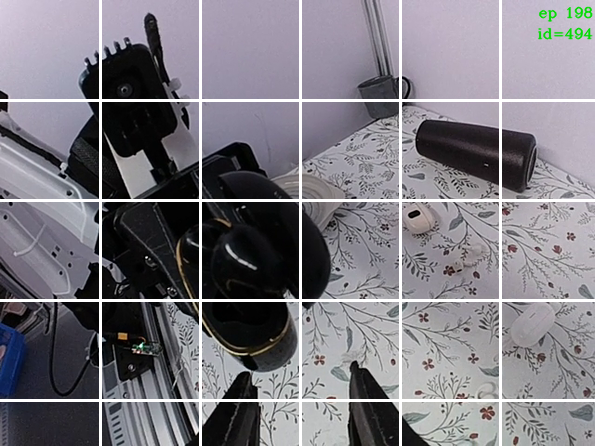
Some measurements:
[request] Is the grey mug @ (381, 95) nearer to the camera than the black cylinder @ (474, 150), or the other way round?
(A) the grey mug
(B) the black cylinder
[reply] B
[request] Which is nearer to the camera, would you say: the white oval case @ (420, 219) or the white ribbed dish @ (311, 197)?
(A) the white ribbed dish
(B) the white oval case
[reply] B
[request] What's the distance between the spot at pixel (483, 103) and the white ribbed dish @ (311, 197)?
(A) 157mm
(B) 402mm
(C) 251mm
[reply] B
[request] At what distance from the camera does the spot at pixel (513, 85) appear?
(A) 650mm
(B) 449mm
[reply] B
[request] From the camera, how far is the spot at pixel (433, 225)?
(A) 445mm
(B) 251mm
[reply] A
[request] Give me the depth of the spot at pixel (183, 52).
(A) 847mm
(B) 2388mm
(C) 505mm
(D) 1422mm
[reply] C
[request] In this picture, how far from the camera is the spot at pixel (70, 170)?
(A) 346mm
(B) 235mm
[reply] B
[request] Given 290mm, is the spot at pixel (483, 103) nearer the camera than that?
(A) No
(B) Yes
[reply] A
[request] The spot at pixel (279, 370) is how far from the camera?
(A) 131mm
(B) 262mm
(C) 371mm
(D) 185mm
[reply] C
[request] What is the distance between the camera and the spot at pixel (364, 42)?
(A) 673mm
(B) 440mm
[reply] A
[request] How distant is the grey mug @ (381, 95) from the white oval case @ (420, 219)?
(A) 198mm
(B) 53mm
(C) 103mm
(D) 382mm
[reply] D
